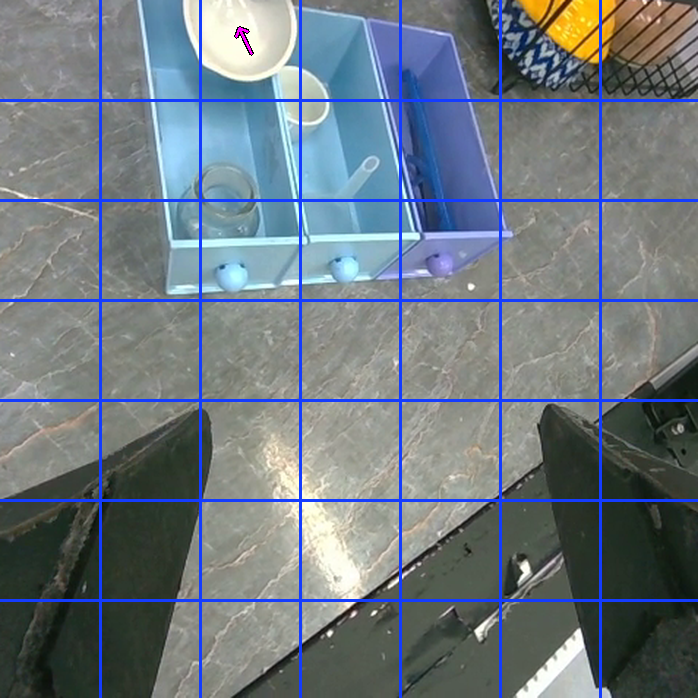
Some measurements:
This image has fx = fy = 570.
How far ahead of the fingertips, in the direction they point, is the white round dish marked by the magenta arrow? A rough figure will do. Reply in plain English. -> Something like 28 cm.
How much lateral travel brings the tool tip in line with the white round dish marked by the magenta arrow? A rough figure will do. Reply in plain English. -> Probably 8 cm to the left.
